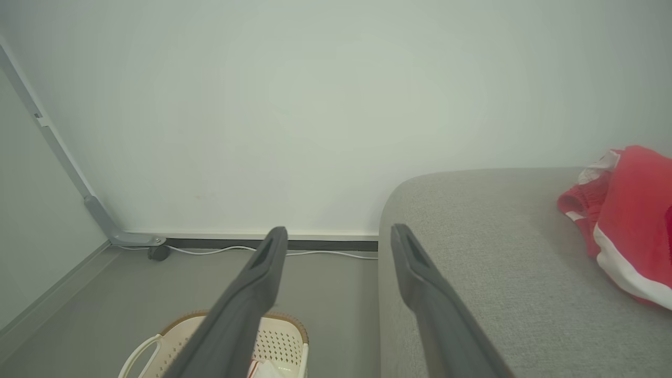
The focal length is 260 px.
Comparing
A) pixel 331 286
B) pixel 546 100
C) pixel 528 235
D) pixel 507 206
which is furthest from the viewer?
pixel 331 286

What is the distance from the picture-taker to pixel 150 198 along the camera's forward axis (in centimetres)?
81.3

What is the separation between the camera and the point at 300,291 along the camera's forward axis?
69.8 cm

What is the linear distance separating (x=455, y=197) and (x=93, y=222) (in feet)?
3.429

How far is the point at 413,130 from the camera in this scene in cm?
60.4

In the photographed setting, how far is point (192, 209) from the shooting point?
82.0 centimetres

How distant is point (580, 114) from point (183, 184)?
3.352ft

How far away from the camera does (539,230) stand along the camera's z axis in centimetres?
30.2

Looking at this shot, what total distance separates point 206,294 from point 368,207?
0.517 m

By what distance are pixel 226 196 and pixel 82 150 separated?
0.443m

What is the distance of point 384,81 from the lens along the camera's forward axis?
21.74 inches

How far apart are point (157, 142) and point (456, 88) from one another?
0.763 meters

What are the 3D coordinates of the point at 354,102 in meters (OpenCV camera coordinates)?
(0.050, -0.196, 0.585)

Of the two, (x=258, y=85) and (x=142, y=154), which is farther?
(x=142, y=154)

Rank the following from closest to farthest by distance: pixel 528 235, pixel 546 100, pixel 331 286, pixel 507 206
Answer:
pixel 528 235
pixel 507 206
pixel 546 100
pixel 331 286

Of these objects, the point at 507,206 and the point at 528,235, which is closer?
the point at 528,235

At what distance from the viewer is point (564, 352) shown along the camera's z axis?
189 mm

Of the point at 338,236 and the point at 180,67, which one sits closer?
the point at 180,67

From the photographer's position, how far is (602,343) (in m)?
0.186

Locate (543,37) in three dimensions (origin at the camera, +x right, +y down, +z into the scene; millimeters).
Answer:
(403, -292, 469)

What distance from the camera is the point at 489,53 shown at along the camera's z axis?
49.8cm

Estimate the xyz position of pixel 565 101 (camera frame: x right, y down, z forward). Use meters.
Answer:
(0.495, -0.187, 0.525)

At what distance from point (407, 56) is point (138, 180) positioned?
821 millimetres
